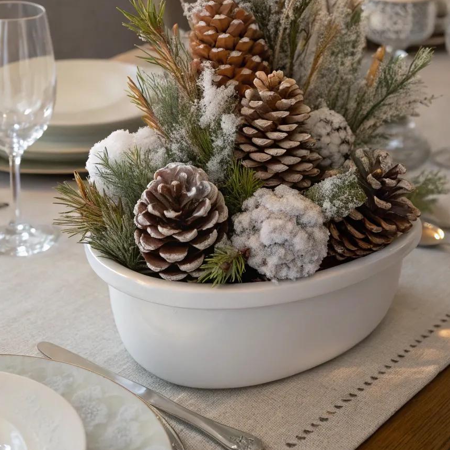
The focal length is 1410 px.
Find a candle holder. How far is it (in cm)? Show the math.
Pixel: (394, 41)
Opposite edges: (394, 1), (409, 168)
Span in the image = sqrt((409 - 394)^2 + (168 - 1)^2) = 168 px
Real span: about 18.8 cm
Depth = focal length * real span / span in the image = 1410 * 18.8 / 168 = 157.8 cm
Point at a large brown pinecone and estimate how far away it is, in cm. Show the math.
Pixel: (179, 220)
Opposite edges: (169, 279), (189, 165)
Span in the image = sqrt((189 - 169)^2 + (279 - 165)^2) = 116 px
Real span: about 8.5 cm
Depth = focal length * real span / span in the image = 1410 * 8.5 / 116 = 103.3 cm
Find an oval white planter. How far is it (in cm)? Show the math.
Pixel: (249, 320)
Opposite edges: (119, 334), (391, 300)
Span in the image = sqrt((391 - 119)^2 + (334 - 300)^2) = 274 px
Real span: about 20.7 cm
Depth = focal length * real span / span in the image = 1410 * 20.7 / 274 = 106.5 cm
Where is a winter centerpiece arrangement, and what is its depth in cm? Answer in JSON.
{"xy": [261, 67], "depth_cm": 115.1}
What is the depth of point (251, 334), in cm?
105.4
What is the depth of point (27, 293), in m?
1.23
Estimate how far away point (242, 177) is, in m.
1.08
